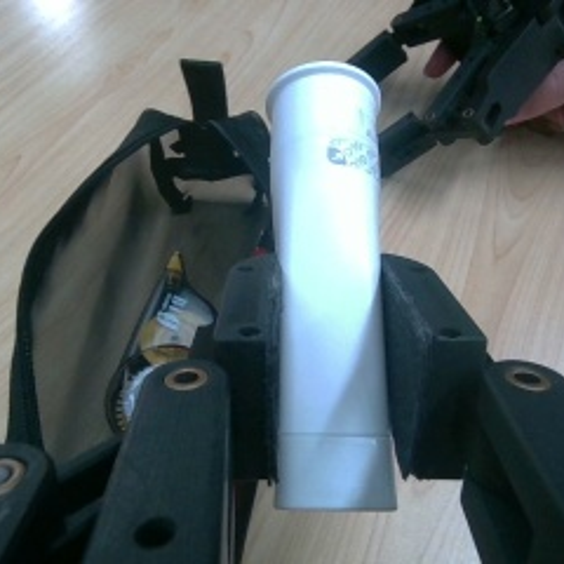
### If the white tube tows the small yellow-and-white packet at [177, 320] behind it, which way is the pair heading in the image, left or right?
right

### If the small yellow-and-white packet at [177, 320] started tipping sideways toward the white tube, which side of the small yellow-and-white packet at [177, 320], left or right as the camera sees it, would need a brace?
right

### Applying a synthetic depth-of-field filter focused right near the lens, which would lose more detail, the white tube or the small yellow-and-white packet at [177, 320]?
the small yellow-and-white packet

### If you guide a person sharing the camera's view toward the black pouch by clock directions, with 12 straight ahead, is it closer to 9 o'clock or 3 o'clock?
9 o'clock

